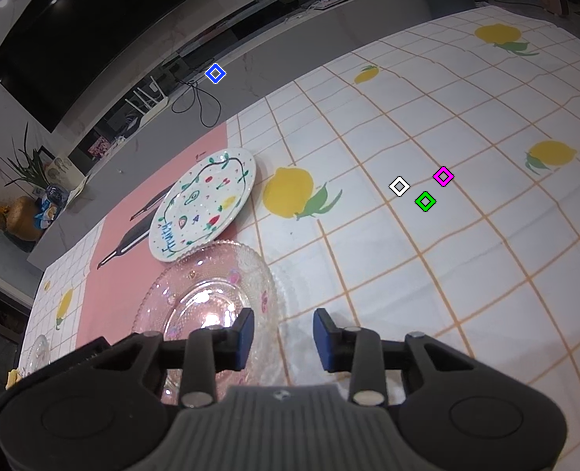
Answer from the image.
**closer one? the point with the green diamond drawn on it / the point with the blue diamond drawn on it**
point with the green diamond drawn on it

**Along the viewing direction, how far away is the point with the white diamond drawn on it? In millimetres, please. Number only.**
192

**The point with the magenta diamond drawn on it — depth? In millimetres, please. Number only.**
178

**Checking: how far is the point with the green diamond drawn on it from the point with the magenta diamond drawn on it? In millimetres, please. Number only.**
26

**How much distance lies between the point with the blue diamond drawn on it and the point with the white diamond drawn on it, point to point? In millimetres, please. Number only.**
1241

